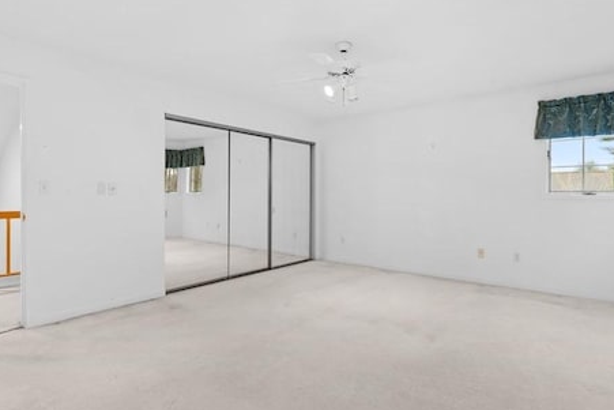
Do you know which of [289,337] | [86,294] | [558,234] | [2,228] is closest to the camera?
[289,337]

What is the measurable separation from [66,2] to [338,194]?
440 centimetres

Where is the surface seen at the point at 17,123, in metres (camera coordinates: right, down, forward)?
(-3.69, -1.04, 4.77)

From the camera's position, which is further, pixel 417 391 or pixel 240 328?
pixel 240 328

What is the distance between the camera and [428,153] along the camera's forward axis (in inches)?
202

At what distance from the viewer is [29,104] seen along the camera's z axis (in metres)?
3.17

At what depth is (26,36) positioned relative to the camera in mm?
3015

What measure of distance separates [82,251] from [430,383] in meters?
3.16

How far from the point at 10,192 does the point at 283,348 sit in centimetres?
452

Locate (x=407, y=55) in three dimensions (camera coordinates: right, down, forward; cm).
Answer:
(92, -136, 333)

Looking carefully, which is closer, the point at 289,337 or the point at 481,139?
the point at 289,337

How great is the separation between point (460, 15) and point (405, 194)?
3.04 m

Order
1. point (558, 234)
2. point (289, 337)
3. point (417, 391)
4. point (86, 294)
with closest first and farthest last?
point (417, 391), point (289, 337), point (86, 294), point (558, 234)

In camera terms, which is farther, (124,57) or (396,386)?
(124,57)

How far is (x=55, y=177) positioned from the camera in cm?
332

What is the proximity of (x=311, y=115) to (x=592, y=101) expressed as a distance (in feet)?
11.8

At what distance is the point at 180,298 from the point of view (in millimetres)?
4035

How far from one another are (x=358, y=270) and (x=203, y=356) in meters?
3.25

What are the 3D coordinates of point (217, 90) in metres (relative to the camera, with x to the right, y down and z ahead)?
(-1.10, -1.41, 4.56)

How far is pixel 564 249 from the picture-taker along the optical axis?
4.13m

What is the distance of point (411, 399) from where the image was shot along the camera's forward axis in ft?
6.77

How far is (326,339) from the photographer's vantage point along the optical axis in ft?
9.55

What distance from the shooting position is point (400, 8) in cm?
249
